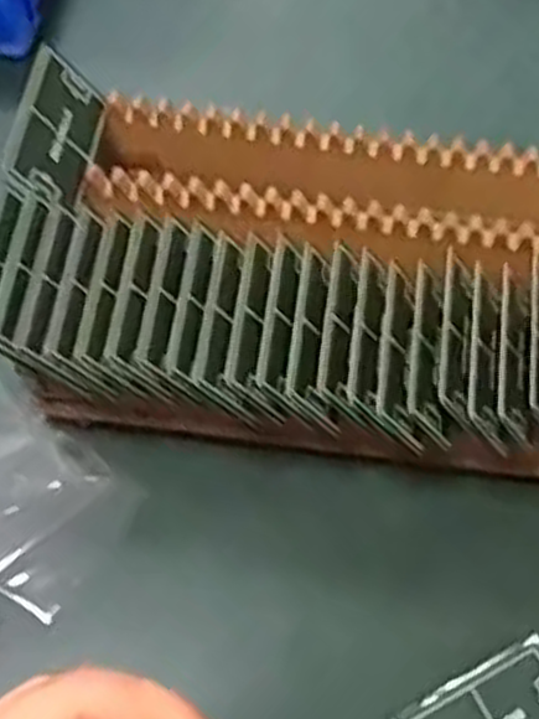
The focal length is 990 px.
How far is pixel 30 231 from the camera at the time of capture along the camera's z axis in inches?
18.87

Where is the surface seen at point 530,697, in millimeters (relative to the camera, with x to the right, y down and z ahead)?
(131, 170, 486)

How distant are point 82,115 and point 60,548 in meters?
0.24

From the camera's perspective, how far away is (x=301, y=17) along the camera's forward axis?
0.68 metres

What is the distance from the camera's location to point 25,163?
0.51 metres

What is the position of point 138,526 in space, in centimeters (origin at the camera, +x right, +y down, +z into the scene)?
(-7.0, 8.9, 53.1)

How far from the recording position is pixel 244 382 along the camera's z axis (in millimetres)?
458

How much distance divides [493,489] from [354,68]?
0.972ft

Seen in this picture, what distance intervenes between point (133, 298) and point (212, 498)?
12.9 centimetres

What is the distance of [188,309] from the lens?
0.47m

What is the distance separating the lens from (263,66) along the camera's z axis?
0.66 meters

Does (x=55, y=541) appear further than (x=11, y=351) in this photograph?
Yes

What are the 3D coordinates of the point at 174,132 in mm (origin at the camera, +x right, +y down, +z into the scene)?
(-54, -128, 565)

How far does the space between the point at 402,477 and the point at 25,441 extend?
0.684ft

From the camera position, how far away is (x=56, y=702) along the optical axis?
234 mm

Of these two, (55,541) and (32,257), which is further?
(55,541)

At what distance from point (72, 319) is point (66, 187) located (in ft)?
0.33

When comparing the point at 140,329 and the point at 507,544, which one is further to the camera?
the point at 507,544

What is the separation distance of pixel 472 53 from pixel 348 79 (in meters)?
0.09

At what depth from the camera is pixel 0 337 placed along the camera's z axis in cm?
46.0

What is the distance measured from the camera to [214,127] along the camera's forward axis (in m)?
0.56
